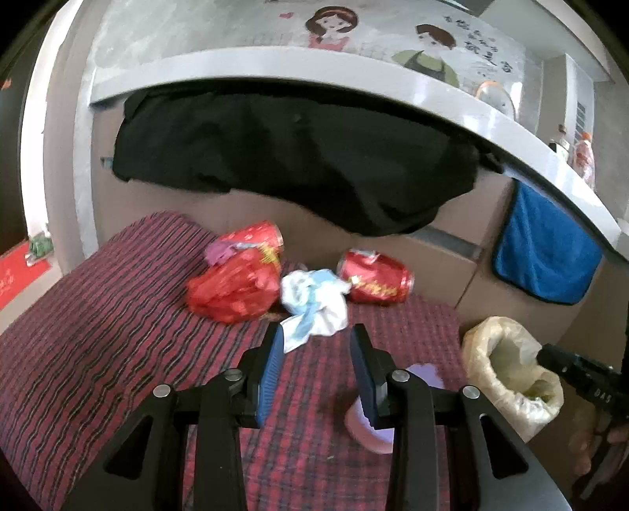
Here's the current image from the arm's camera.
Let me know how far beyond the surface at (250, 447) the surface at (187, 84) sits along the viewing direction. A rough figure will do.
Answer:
14 centimeters
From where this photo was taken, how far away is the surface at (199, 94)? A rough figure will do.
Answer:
29 centimeters
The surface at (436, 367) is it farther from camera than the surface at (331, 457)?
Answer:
Yes
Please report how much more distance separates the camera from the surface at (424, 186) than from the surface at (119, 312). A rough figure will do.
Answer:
6 centimeters
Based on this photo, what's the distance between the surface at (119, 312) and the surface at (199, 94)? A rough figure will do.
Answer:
35 centimeters
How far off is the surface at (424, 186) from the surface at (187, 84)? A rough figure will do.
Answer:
41 centimeters
